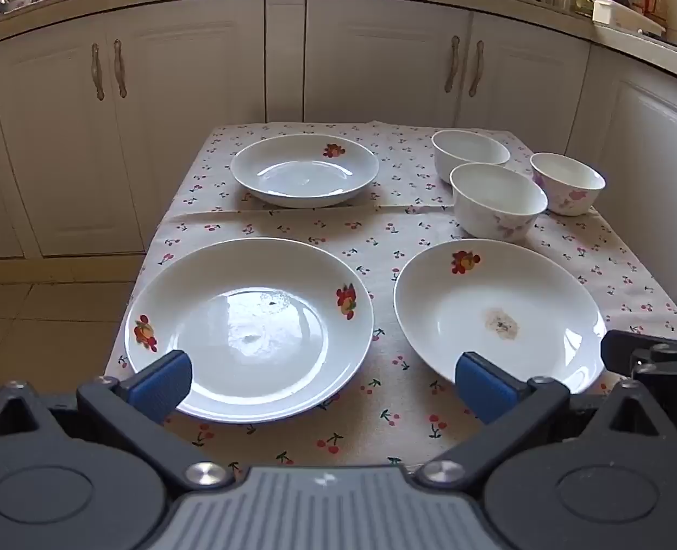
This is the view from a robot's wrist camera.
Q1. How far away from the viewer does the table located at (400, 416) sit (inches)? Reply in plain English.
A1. Around 9.9 inches.

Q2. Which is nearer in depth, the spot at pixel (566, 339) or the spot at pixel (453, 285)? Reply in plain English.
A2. It's the spot at pixel (566, 339).

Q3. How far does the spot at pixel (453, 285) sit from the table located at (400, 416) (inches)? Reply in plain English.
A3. I get 5.5 inches.

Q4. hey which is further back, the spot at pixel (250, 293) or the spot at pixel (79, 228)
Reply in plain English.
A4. The spot at pixel (79, 228) is the farther one.

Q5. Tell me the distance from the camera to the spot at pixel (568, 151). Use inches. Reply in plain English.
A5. It's about 39.1 inches away.

